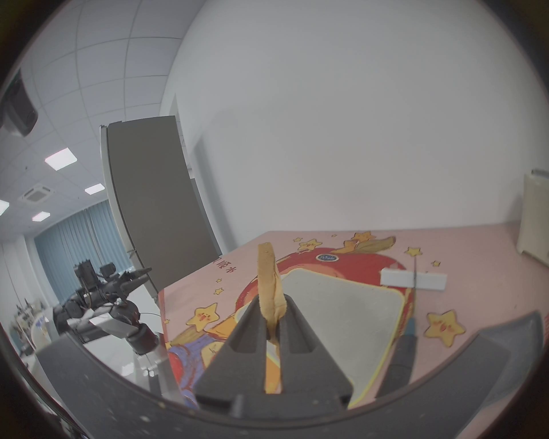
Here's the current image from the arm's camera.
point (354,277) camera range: 270 millimetres
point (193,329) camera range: 243 millimetres
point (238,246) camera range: 1130 millimetres
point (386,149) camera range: 327 millimetres
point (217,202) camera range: 1143 millimetres
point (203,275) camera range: 491 millimetres
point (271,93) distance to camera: 496 millimetres
